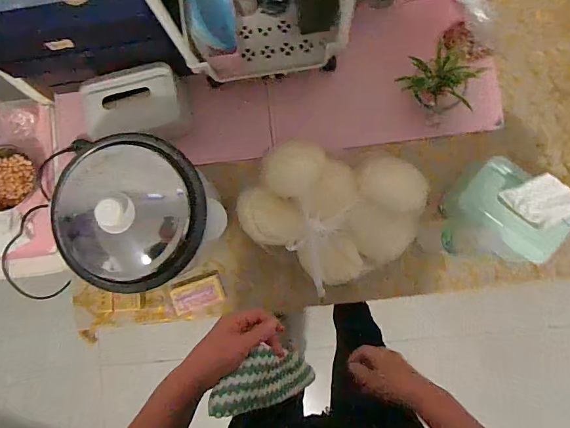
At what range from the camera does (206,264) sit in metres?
0.720

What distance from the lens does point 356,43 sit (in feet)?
2.328

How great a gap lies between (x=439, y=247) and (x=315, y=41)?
1.491ft

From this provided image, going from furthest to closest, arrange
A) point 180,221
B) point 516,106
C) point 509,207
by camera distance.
1. point 516,106
2. point 509,207
3. point 180,221

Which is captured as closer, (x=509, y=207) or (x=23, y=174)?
(x=509, y=207)

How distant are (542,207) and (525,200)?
0.027 meters

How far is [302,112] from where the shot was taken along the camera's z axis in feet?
2.429

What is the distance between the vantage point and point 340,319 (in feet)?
3.308

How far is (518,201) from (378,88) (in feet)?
1.020

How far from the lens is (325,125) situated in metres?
0.733

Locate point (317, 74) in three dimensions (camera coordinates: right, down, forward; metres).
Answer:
(0.061, -0.270, 0.731)

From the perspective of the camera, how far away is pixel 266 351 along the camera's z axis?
441mm

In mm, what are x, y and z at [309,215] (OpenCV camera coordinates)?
(42, 3, 644)

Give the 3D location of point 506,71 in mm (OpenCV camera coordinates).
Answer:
(416, -268, 723)

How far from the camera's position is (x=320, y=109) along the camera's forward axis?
0.735 m

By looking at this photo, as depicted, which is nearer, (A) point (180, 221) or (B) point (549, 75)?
(A) point (180, 221)

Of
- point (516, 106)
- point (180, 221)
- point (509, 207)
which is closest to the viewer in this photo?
point (180, 221)

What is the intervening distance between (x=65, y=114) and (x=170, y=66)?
28.5cm

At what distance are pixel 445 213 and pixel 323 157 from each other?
0.246 metres

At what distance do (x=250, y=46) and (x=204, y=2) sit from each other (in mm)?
135

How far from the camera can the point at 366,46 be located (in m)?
0.708

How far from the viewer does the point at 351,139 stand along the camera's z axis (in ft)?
2.357

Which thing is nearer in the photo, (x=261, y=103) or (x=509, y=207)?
(x=509, y=207)
